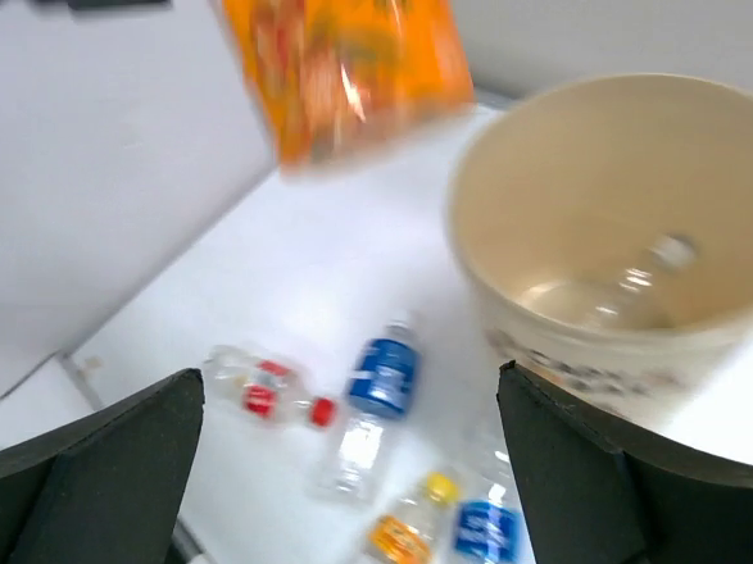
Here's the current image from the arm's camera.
Input: If I'm looking through this camera, how far away is the blue label at x=486, y=526? No need to be exact. Tell me briefly.
Output: Roughly 42 cm.
Input: is the blue label at x=486, y=526 on the gripper's right side
Output: Yes
Input: How far are the fingers' ends from the round tan paper bin at x=603, y=165? No need to be exact. Tell me briefly.
Output: 39 cm in a straight line.
